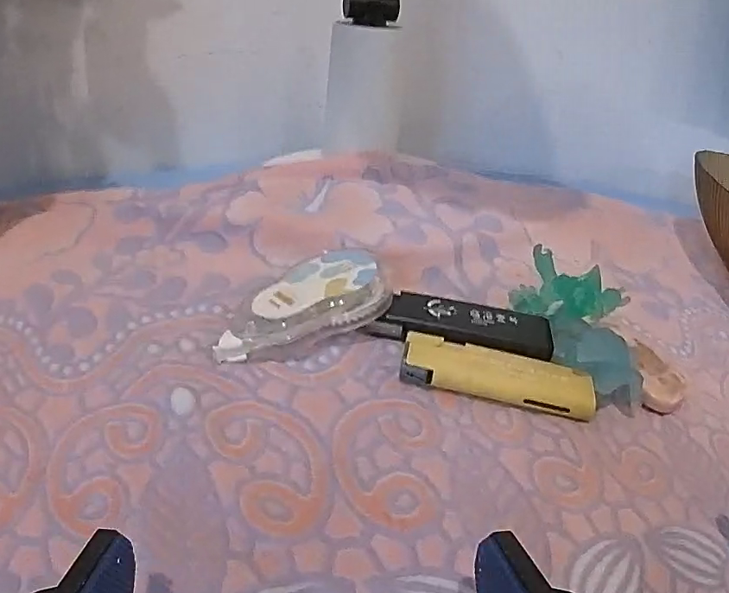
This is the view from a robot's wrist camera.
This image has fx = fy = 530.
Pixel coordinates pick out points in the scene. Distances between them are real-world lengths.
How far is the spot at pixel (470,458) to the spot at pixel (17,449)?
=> 15.8 centimetres
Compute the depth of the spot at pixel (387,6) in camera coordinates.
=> 29.1 centimetres
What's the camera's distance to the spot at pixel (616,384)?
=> 19.5 centimetres
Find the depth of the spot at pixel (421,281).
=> 25.9 centimetres
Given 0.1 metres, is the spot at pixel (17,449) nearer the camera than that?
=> no
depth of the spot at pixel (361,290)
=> 21.0 centimetres
